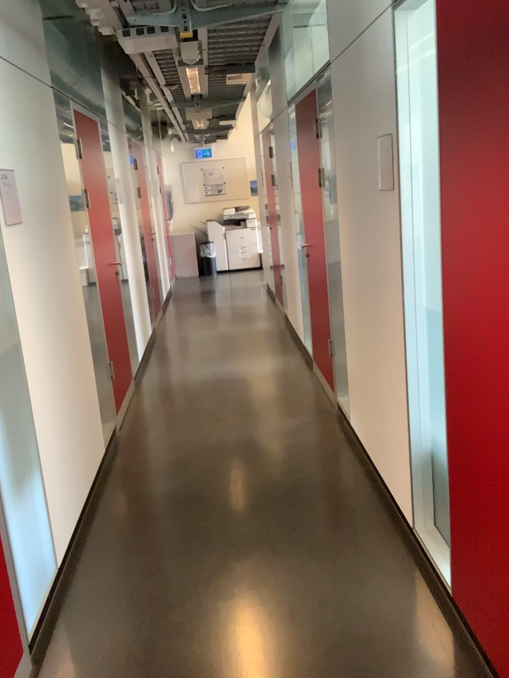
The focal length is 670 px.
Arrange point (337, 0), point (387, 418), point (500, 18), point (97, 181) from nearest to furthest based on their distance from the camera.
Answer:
point (500, 18) < point (337, 0) < point (387, 418) < point (97, 181)

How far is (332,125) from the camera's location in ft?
10.9

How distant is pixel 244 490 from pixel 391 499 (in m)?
0.76

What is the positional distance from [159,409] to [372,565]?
8.21 ft

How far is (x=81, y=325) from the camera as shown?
12.4 ft

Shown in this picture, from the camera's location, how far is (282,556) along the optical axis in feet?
9.42

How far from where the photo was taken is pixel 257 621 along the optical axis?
2467 millimetres

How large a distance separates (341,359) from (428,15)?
2.20 metres

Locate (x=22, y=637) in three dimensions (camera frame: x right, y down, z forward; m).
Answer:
(-0.78, 1.01, 2.28)

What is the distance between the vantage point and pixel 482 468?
197 centimetres

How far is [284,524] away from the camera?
3.12 metres

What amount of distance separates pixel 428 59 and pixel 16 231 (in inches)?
66.4

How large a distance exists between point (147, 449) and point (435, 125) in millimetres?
2781

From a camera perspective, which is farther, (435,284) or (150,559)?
(150,559)

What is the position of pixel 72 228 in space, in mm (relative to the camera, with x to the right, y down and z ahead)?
(-1026, -624, 3748)

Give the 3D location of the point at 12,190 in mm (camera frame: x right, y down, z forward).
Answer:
(-964, -592, 2651)

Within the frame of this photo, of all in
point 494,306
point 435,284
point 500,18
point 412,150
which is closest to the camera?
point 500,18

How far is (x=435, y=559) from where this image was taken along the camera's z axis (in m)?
2.51

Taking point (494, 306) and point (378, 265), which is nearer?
point (494, 306)

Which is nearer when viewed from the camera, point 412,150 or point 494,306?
point 494,306

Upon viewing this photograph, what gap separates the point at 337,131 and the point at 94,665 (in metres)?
2.52

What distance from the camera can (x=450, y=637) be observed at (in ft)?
7.54

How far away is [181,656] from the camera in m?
2.33
